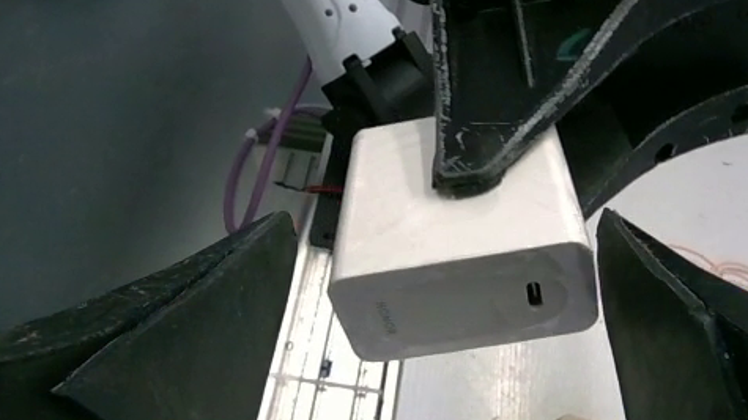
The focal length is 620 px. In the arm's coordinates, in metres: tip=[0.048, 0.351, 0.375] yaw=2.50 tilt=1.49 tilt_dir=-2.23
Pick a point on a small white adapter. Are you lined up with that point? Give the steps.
Small white adapter: pixel (440, 272)
Where the gripper would land if lowered vertically: (442, 227)
Error right in the image ≈ -0.002 m
Error up in the image ≈ -0.019 m
Image right, in the arm's axes = (cos(yaw), sin(yaw)) = (cos(2.50), sin(2.50)) = (-0.801, 0.598)
Image up, in the arm's axes = (-sin(yaw), cos(yaw)) = (-0.598, -0.801)
Move = error right * image right + error up * image up = -0.002 * (-0.801, 0.598) + (-0.019) * (-0.598, -0.801) = (0.013, 0.014) m
New position = tip + move = (0.048, 0.351) + (0.013, 0.014) = (0.061, 0.365) m
Length of the move = sqrt(0.013^2 + 0.014^2) = 0.019 m
Lined up (within 0.02 m)? 0.019 < 0.02, so yes
